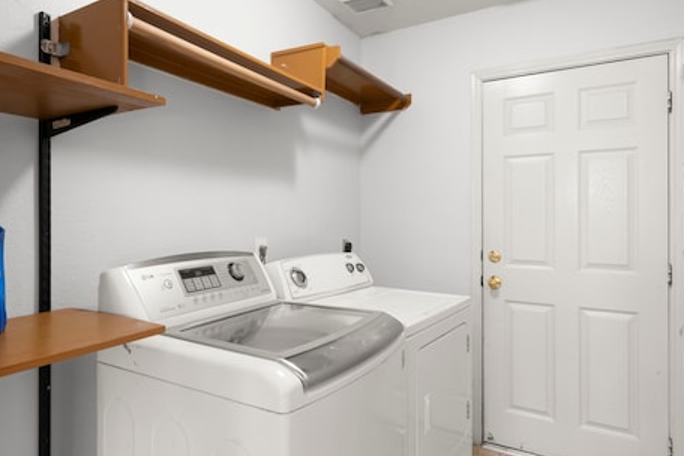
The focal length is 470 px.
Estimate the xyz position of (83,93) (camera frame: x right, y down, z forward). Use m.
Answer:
(-0.61, -0.32, 1.05)

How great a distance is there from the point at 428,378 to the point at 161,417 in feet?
3.29

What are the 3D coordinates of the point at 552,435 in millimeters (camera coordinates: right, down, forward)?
(1118, 1108, 2697)

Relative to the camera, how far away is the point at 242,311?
64.6 inches

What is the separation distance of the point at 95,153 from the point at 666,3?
266 centimetres

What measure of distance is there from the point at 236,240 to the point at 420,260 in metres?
1.33

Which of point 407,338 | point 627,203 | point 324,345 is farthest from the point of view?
point 627,203

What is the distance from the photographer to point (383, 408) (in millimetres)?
1418

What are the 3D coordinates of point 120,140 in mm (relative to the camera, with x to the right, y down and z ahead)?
(-743, -294, 1515)

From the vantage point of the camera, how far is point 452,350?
2.04 metres

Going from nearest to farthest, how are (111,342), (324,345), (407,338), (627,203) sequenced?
(111,342), (324,345), (407,338), (627,203)

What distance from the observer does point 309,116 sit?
2.56m

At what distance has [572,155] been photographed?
8.52 ft

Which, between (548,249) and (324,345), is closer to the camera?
(324,345)

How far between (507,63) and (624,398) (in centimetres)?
185

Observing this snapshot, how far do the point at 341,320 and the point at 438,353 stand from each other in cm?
53

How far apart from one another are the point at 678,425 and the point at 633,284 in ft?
2.21

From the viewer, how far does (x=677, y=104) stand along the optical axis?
2361 millimetres

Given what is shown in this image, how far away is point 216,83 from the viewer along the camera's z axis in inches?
72.9

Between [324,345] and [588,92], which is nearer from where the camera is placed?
[324,345]

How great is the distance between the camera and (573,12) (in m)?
2.55

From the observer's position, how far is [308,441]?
109cm
